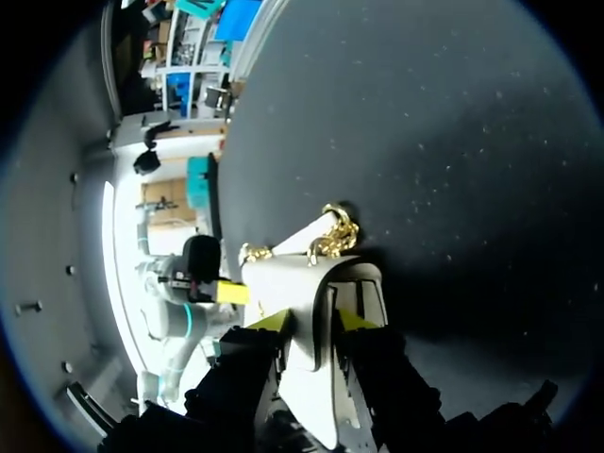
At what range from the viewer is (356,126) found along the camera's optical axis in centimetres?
10.9

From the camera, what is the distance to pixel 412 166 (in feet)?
0.273

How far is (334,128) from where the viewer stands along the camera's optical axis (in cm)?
12.6

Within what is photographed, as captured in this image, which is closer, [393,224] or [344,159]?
[393,224]

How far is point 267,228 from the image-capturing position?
0.258m

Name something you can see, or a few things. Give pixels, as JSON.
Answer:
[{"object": "gold chain", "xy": [330, 237]}]

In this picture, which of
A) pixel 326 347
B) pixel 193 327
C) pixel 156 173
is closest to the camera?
pixel 326 347

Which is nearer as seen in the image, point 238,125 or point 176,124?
point 238,125

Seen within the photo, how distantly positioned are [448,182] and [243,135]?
1.204 ft

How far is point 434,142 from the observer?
0.071m

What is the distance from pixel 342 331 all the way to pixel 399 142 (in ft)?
0.313

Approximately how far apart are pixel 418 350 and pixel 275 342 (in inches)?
3.06

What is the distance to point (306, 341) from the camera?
99 millimetres

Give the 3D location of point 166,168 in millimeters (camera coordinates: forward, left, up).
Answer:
(2389, 2272, 1031)

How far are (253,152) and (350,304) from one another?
0.272 meters

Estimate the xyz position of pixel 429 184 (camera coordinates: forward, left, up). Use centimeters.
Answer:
(7.7, -5.3, 2.3)

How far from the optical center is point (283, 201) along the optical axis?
0.679 feet

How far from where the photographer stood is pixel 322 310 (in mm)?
99
